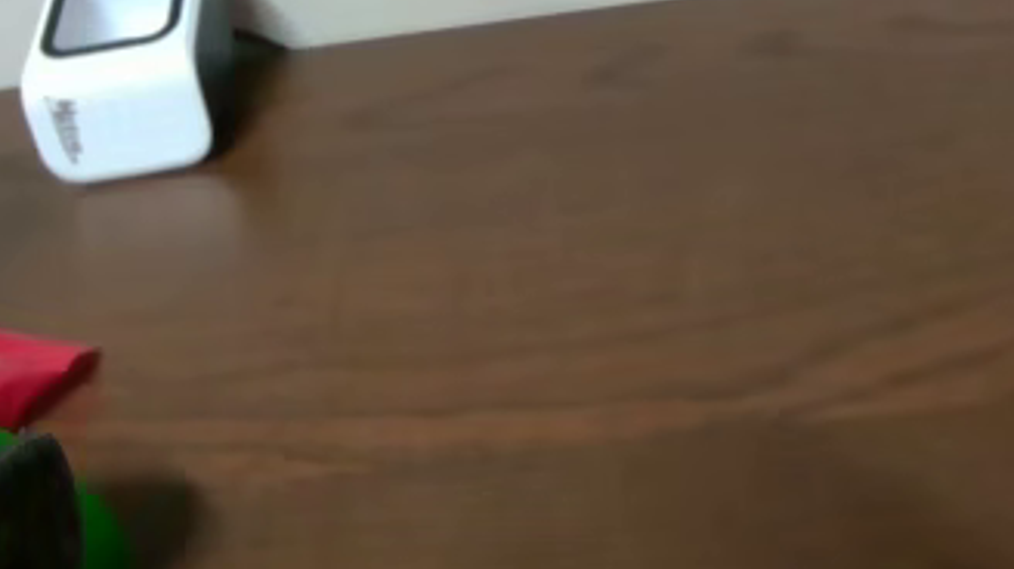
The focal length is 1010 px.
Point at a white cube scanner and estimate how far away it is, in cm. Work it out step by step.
Pixel: (125, 81)
Edge pixels: (21, 78), (229, 44)
Size in pixels = sqrt((229 - 21)^2 + (78 - 44)^2) = 211 px
Real size: about 10.2 cm
Depth = focal length * real size / size in pixels = 1010 * 10.2 / 211 = 48.8 cm
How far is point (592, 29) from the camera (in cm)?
58.5
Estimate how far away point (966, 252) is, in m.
0.37
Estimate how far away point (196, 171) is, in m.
0.51
